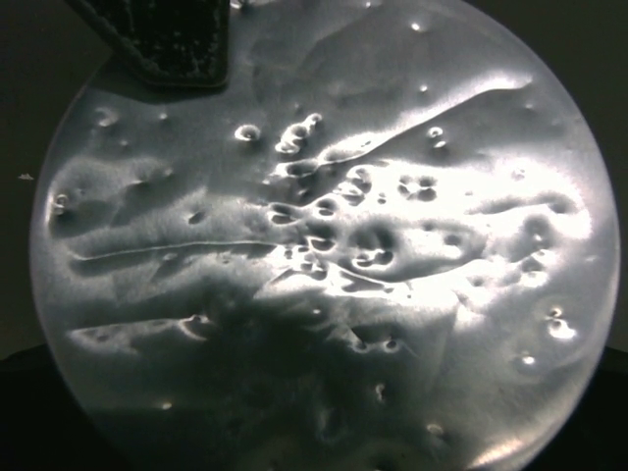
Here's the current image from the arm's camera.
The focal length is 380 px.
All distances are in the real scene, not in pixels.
the spot at pixel 327,137–the spot at pixel 349,225 distance	1.5 centimeters
camera range to the spot at pixel 402,33	6.6 centimeters
depth at the spot at pixel 261,321	5.7 centimeters
line length the spot at pixel 290,131 to the spot at pixel 214,200	1.7 centimeters
the spot at pixel 349,225 observed depth	6.1 centimeters
the spot at pixel 486,135 depth from viewpoint	6.5 centimeters
range the spot at pixel 261,321 to the spot at pixel 486,135	4.8 centimeters
